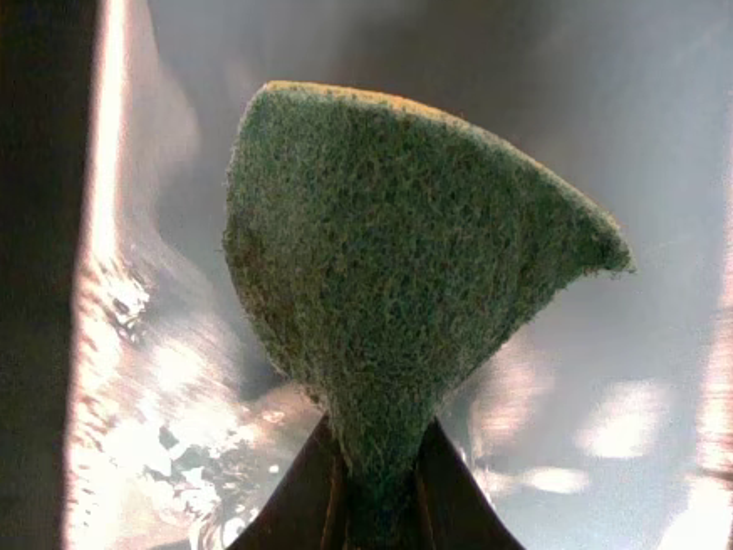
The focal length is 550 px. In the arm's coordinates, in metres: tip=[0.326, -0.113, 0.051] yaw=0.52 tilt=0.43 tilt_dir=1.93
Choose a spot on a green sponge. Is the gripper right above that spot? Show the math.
Green sponge: at (410, 237)
Where the gripper would land: (373, 442)
Gap right in the image ≈ 0.004 m
Gap up in the image ≈ 0.037 m
Image right, in the arm's axes = (cos(yaw), sin(yaw)) = (cos(0.52), sin(0.52)) = (0.868, 0.497)
Image up, in the arm's axes = (-sin(yaw), cos(yaw)) = (-0.497, 0.868)
Move = gap right · image right + gap up · image up = 0.004 · (0.868, 0.497) + 0.037 · (-0.497, 0.868) = (-0.015, 0.034) m
Target = tip + move = (0.326, -0.113) + (-0.015, 0.034) = (0.311, -0.079) m
Distance to move = √((-0.015)² + 0.034²) = 0.037 m
Lined up (within 0.02 m)? 0.037 ≥ 0.02, so no
